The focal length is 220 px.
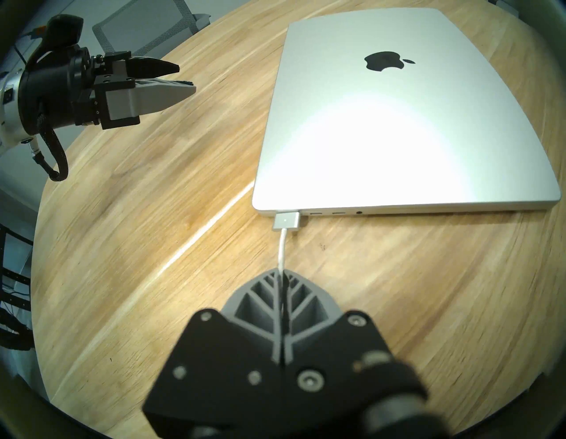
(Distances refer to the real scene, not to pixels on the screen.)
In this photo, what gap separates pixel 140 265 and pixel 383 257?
0.20 metres

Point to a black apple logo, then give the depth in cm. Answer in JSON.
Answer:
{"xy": [385, 60], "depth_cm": 18.2}

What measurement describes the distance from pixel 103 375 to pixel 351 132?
29.1 cm

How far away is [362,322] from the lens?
7.2cm

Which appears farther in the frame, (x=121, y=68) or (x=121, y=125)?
(x=121, y=68)

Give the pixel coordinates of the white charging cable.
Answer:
[281,251]

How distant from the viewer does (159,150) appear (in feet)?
0.84

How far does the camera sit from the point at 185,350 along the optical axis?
60 millimetres

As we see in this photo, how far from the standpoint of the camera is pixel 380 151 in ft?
0.46

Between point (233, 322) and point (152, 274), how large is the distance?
0.14 meters

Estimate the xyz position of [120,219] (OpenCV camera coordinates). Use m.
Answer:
(-0.176, 0.005, 0.220)

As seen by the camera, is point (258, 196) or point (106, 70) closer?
point (258, 196)

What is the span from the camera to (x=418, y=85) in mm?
157

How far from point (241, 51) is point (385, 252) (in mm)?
362

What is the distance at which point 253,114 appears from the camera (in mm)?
227

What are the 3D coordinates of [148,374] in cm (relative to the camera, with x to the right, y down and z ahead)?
(-9.9, 12.0, 13.6)

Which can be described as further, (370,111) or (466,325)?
(370,111)

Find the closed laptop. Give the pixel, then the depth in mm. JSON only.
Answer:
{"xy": [398, 122], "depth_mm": 147}

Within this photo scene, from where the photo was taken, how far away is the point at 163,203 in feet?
0.69

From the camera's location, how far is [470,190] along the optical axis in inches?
4.41
